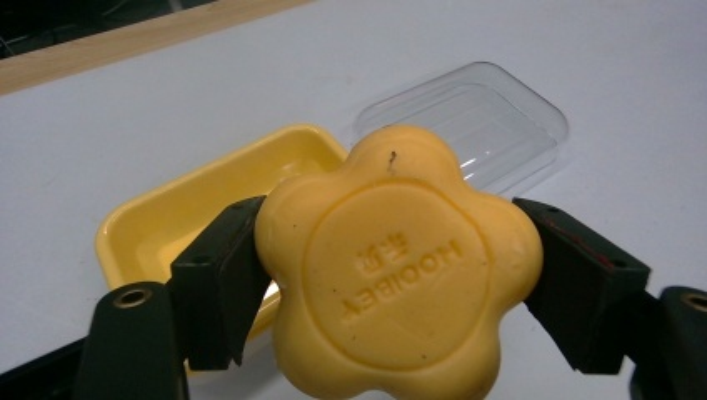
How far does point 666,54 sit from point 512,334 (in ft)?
1.026

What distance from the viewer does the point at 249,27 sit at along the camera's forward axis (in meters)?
0.329

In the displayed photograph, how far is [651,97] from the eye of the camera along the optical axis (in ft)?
0.938

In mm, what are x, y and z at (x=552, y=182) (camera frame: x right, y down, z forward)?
(130, -12, 236)

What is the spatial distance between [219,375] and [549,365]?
0.515 ft

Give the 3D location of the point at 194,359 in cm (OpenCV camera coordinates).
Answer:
(-3.0, 3.0, 6.8)

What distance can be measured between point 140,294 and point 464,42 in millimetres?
332

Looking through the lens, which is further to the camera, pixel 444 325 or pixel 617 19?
pixel 617 19

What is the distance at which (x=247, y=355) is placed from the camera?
0.172 m

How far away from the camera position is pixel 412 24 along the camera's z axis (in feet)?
1.106

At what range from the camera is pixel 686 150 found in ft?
0.834

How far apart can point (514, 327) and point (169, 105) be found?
0.271 meters

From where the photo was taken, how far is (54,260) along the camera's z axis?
197 mm

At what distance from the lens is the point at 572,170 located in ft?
0.793

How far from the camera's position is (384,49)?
1.029ft

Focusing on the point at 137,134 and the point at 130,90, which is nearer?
the point at 137,134

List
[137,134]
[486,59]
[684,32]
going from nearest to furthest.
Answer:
1. [137,134]
2. [486,59]
3. [684,32]

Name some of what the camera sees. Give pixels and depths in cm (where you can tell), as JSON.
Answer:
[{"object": "clear plastic lid", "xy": [474, 125]}, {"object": "yellow flower-shaped soap", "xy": [397, 269], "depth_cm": 6.8}, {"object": "yellow soap dish", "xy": [190, 207], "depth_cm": 19.4}]
